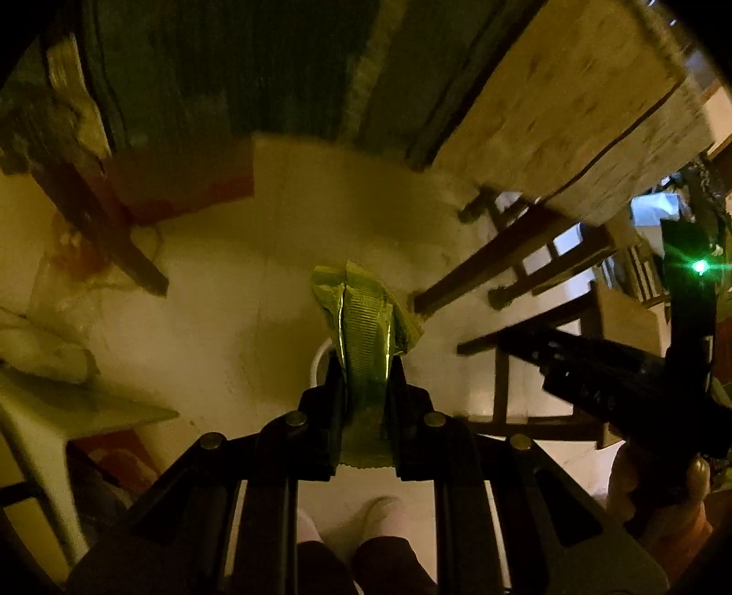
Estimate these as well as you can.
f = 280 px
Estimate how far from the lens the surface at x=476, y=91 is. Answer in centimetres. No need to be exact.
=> About 13 cm
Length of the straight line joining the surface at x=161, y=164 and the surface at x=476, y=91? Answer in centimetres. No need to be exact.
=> About 64 cm
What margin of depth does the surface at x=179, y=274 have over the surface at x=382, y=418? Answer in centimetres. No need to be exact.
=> About 47 cm
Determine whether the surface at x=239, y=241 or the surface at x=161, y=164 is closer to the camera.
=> The surface at x=161, y=164
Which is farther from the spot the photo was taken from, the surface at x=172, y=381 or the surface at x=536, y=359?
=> The surface at x=172, y=381
